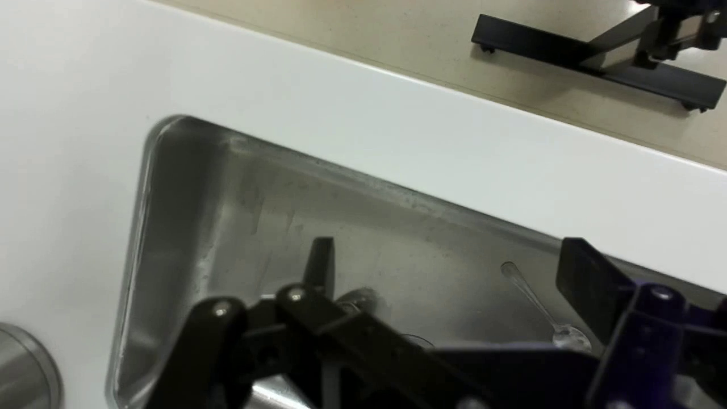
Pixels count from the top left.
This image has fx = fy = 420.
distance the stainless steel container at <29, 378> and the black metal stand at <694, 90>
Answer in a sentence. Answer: A string stretched from the stainless steel container at <29, 378> to the black metal stand at <694, 90> would measure 55.7 in.
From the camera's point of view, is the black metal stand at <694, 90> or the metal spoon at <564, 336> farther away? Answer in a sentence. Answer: Seen from the camera, of the metal spoon at <564, 336> and the black metal stand at <694, 90> the further one is the black metal stand.
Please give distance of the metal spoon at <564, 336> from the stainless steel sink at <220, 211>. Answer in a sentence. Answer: The vector from the metal spoon at <564, 336> to the stainless steel sink at <220, 211> has a length of 20.0 in.
